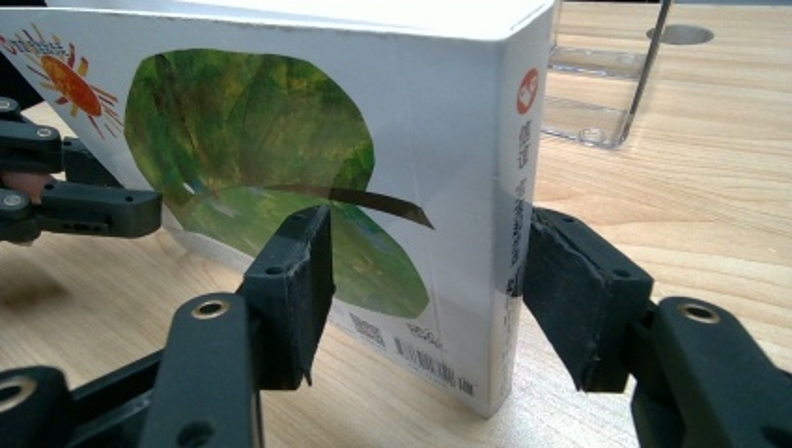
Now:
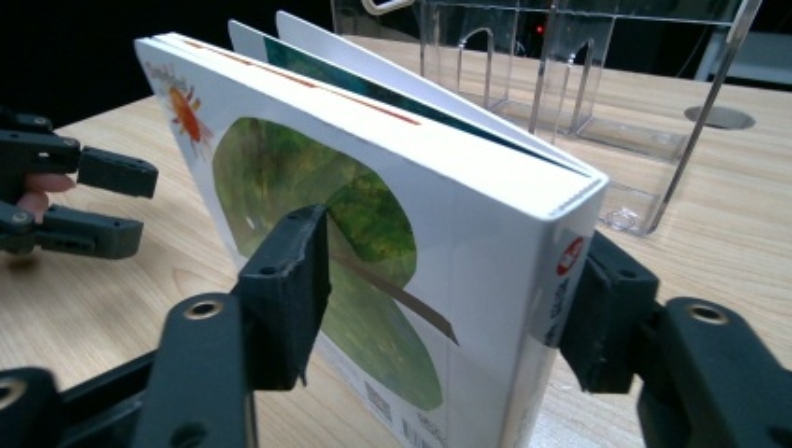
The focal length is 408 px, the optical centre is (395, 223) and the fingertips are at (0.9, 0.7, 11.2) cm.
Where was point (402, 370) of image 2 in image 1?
[383, 284]
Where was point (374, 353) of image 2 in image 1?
[352, 278]
